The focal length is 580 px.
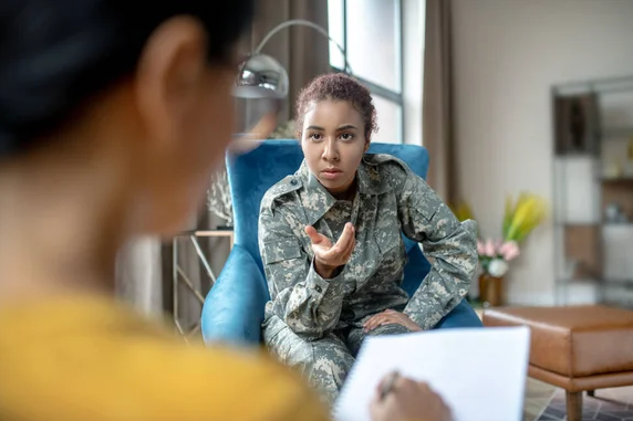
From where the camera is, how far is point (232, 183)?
170 cm

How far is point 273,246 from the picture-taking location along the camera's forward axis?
52.4 inches

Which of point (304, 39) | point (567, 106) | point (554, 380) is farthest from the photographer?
point (567, 106)

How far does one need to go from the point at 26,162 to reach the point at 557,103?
15.1 feet

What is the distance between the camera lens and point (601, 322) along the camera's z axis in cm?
187

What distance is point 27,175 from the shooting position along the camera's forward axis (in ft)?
0.95

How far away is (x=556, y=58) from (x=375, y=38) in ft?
4.79

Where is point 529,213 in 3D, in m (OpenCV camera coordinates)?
(1.60, 0.02, 4.36)

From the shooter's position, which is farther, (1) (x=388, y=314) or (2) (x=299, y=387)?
(1) (x=388, y=314)

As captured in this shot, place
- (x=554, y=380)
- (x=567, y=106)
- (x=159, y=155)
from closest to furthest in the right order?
(x=159, y=155)
(x=554, y=380)
(x=567, y=106)

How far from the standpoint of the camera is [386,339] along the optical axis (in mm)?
434

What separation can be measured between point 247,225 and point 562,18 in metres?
4.00

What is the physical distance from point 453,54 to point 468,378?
16.3 feet

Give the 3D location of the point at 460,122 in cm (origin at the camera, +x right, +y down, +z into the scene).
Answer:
(125, -77, 504)

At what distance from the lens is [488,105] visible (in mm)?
4909

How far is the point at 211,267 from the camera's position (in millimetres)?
2813

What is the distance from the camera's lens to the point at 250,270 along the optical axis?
1.52 meters

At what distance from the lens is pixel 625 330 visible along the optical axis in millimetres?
1800

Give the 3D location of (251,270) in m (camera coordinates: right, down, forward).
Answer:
(-0.17, 0.16, 1.53)

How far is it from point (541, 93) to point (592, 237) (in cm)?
122

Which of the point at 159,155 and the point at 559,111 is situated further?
the point at 559,111

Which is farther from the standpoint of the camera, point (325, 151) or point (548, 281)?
point (548, 281)

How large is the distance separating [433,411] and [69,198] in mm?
266
